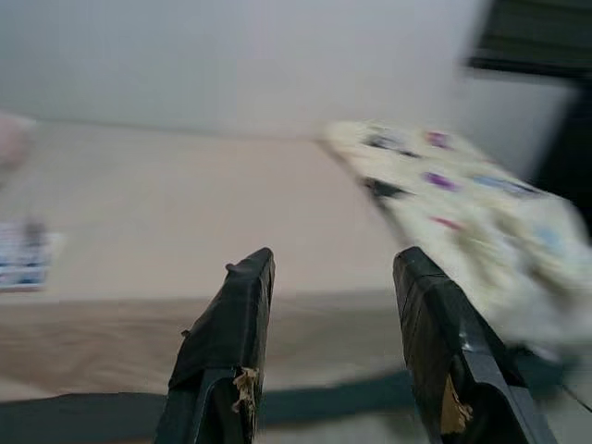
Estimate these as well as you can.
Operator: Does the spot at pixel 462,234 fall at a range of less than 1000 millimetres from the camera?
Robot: yes
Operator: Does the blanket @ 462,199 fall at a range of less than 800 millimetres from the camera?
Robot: no
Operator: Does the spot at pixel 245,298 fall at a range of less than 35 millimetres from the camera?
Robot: no
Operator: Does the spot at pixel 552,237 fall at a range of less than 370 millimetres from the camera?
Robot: no
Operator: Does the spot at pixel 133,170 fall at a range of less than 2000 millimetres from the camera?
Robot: yes
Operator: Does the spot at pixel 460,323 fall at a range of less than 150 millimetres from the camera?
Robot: yes
